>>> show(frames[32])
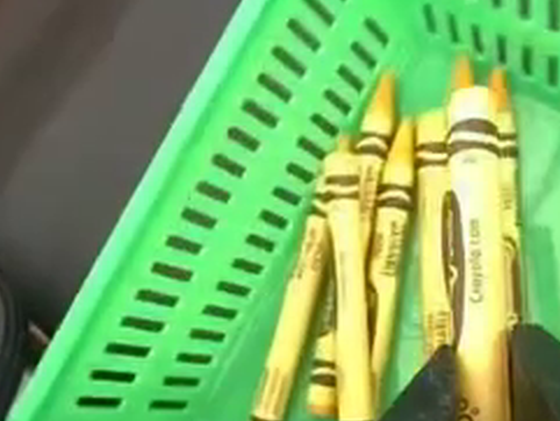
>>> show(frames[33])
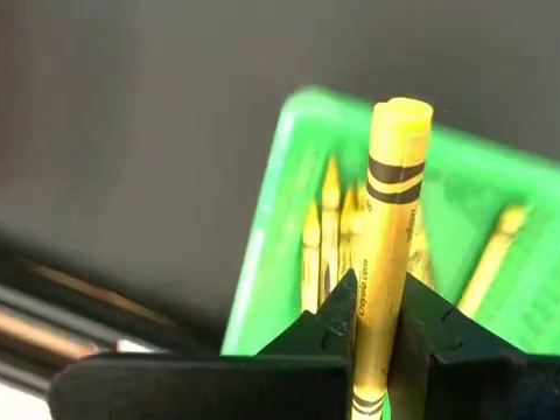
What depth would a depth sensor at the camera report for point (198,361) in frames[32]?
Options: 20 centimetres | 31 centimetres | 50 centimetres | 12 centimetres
20 centimetres

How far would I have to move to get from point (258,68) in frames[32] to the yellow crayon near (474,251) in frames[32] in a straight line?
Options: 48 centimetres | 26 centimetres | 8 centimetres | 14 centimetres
8 centimetres

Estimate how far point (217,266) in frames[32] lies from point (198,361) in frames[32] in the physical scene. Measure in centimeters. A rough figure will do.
3 centimetres

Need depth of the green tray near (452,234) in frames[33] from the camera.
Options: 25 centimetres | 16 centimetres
16 centimetres

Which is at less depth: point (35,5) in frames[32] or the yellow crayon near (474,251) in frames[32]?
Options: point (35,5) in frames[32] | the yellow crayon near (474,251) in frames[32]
the yellow crayon near (474,251) in frames[32]

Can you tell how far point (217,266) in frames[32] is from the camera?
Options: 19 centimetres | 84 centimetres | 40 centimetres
19 centimetres

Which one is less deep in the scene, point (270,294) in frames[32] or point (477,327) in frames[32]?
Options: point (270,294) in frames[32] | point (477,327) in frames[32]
point (477,327) in frames[32]

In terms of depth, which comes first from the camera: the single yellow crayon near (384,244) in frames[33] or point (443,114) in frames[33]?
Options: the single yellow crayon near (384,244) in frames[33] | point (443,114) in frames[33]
the single yellow crayon near (384,244) in frames[33]

